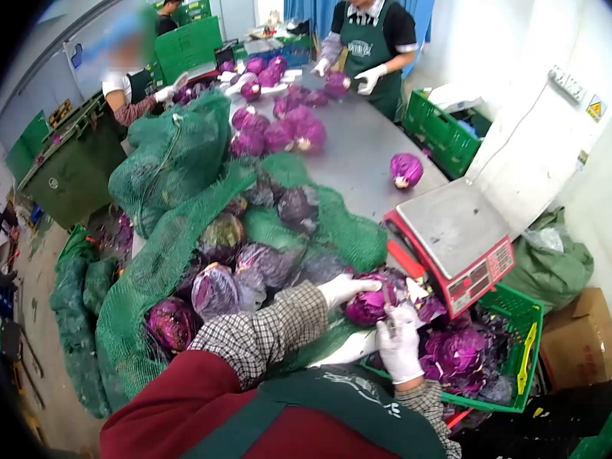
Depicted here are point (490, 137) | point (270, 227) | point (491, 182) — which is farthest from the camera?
point (491, 182)

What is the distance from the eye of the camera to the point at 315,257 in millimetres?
565

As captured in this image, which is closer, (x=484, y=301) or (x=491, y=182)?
(x=484, y=301)

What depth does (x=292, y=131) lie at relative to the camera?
76.8cm

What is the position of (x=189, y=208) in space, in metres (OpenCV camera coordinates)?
(-0.299, -0.053, 0.547)

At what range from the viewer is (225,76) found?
1.254 metres

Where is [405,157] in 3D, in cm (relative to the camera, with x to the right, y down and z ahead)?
(29.1, -21.5, 62.8)

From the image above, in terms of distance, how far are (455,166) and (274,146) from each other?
1058 millimetres

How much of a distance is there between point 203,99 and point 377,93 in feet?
2.860

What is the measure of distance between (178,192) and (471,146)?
1360 mm

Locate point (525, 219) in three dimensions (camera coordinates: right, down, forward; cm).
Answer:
(110.1, -5.7, 79.5)

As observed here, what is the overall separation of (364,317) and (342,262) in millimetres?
167

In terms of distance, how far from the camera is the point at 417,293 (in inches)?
19.42

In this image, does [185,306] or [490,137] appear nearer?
[185,306]

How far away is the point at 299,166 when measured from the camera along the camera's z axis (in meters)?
0.695

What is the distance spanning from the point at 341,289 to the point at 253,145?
55.6 centimetres

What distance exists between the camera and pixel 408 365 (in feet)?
1.051

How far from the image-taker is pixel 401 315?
0.368 meters

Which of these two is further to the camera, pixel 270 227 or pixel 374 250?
pixel 270 227

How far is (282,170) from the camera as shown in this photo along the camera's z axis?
24.99 inches

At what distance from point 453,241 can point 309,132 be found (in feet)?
1.840

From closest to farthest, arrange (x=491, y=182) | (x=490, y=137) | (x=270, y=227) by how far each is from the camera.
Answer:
(x=270, y=227)
(x=490, y=137)
(x=491, y=182)

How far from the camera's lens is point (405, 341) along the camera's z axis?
13.22 inches
